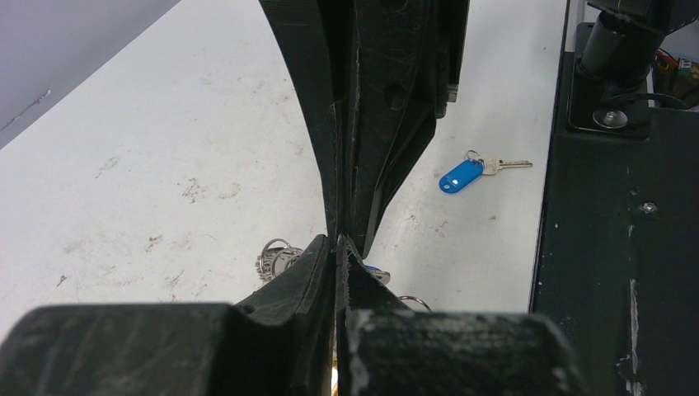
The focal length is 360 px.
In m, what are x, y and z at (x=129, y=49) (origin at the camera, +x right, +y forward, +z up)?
(-0.389, 0.629, 0.273)

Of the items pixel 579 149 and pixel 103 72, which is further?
pixel 103 72

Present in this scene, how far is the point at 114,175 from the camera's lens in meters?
0.434

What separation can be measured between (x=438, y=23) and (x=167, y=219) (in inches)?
13.98

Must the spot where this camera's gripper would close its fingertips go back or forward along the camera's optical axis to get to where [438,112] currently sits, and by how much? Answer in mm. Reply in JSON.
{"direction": "forward", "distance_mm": 25}

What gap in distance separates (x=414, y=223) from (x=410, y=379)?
0.999 feet

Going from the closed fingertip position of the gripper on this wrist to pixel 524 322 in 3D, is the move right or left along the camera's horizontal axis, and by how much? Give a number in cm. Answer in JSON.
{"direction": "right", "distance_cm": 2.1}

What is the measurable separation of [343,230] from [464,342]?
0.123 m

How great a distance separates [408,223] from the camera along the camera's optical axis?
0.329 metres

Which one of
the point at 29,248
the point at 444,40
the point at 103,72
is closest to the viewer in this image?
the point at 444,40

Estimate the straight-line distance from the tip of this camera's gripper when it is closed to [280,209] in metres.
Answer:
0.222

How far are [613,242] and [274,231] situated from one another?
295 millimetres

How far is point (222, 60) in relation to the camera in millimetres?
554

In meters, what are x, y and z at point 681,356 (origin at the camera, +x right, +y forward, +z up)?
(0.222, 0.236, -0.103)

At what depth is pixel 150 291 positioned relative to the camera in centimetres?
33.0

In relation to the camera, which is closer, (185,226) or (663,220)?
(663,220)

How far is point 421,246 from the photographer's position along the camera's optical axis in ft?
1.029

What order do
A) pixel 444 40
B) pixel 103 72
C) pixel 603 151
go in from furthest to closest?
pixel 103 72 → pixel 603 151 → pixel 444 40

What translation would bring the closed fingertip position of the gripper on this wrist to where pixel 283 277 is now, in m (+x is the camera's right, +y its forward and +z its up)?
(-0.012, -0.053, -0.003)

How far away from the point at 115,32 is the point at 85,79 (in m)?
0.133

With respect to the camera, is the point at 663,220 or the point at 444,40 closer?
the point at 444,40

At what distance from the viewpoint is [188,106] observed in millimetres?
496

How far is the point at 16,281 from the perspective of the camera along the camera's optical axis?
0.361m

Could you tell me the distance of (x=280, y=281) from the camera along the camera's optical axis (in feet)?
0.306

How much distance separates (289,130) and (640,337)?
37.7cm

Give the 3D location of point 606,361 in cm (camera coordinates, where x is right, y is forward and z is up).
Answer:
(17.7, 24.1, -10.9)

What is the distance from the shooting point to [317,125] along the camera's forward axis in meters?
0.140
